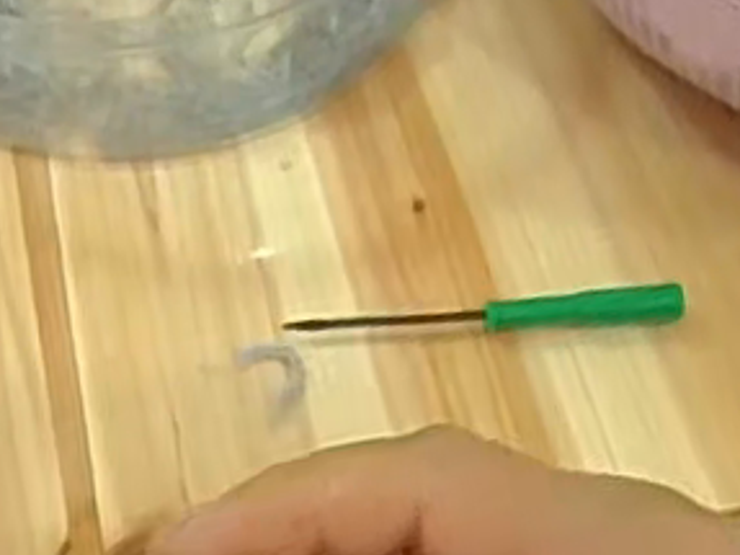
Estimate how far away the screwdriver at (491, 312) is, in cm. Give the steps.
Edge pixels: (284, 331), (686, 302)
Physical size across the line of sight ≈ 10.1 cm
Size in pixels = √((686 - 284)² + (331 - 302)²) = 403 px
Focal length ≈ 1450 px
Depth = focal length × physical size / size in pixels = 1450 × 10.1 / 403 = 36.3 cm
